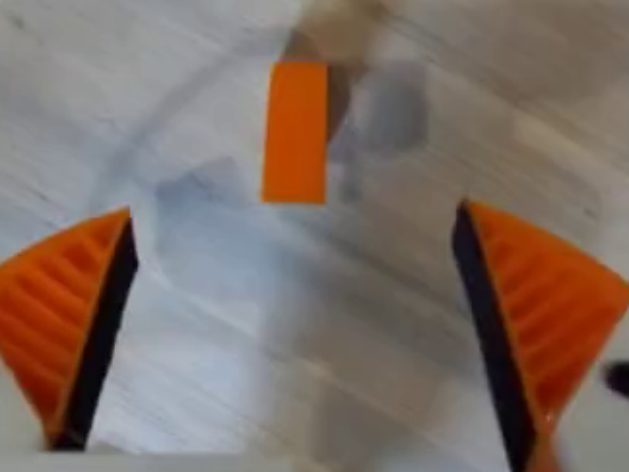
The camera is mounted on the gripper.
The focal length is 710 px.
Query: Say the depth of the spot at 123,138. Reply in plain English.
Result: Its depth is about 11.7 in.
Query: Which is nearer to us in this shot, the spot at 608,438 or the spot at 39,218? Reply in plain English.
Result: The spot at 608,438 sits closer.
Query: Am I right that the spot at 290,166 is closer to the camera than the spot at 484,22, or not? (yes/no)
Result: Yes
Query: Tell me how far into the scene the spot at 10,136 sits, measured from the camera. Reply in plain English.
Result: About 11.7 in from the camera.
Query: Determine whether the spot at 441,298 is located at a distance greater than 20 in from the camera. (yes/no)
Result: No
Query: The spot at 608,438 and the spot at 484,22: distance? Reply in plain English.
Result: Around 7.6 in, point to point.
